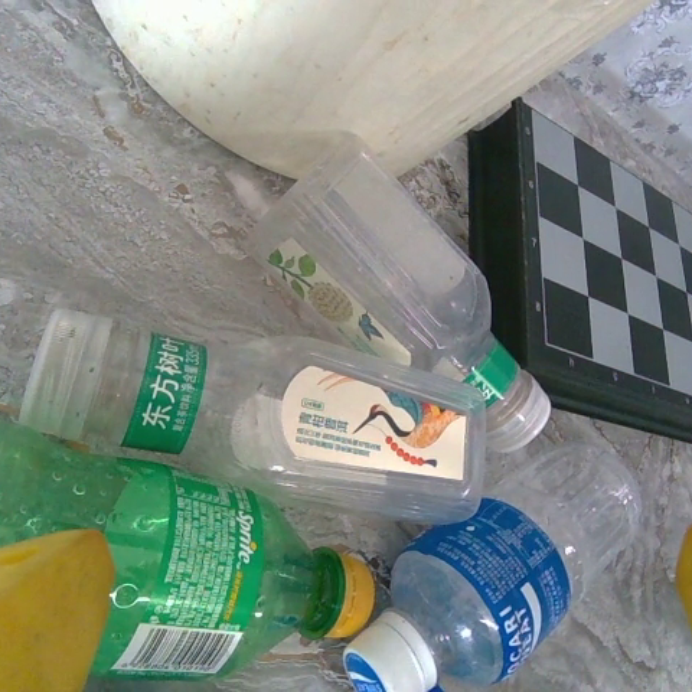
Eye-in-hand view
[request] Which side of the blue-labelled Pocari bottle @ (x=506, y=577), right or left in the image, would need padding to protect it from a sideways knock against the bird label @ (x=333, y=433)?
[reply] left
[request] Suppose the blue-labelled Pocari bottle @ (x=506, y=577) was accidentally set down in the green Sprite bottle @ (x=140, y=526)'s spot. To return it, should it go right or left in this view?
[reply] right
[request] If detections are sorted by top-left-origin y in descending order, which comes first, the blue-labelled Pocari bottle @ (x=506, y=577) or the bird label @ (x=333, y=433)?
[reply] the blue-labelled Pocari bottle
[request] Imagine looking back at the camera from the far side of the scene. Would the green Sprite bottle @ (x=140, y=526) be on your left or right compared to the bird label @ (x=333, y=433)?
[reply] right
